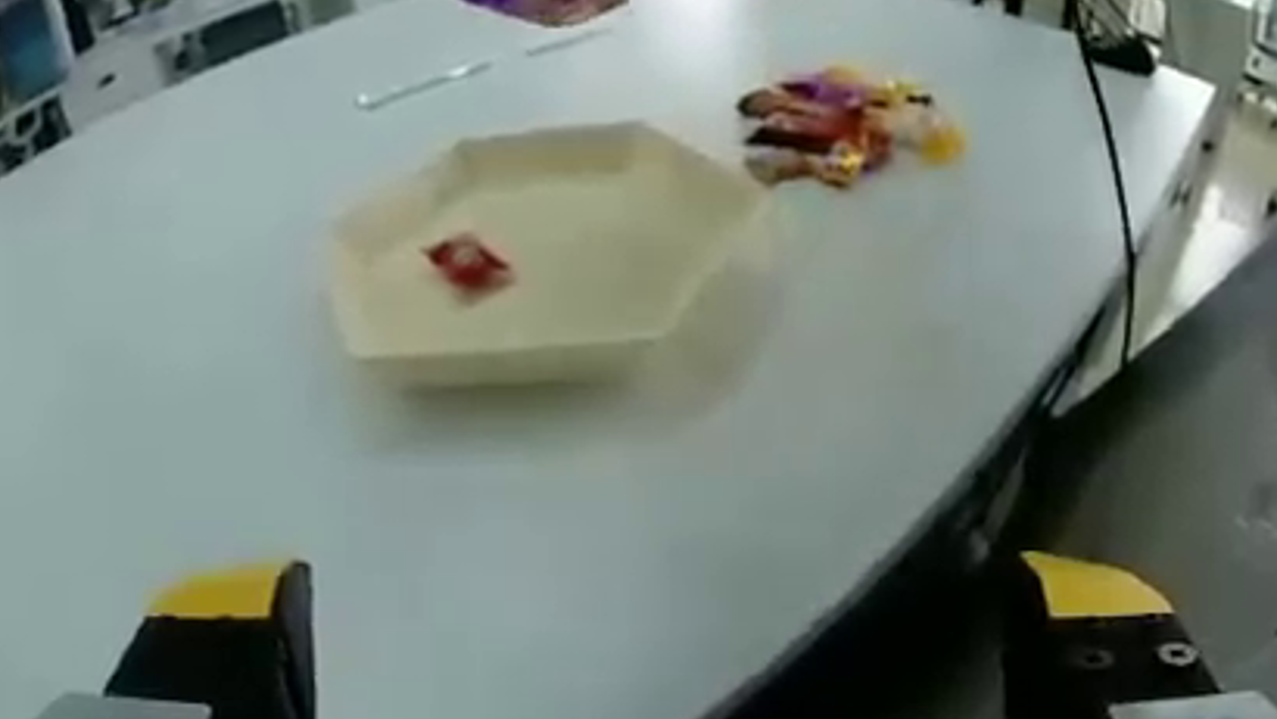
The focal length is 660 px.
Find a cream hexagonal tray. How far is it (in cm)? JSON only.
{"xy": [674, 256], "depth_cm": 31.7}
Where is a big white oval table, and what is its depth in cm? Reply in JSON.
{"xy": [101, 340], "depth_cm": 30.1}
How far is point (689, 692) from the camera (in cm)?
15.5
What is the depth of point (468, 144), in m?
0.377
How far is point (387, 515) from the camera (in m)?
0.209
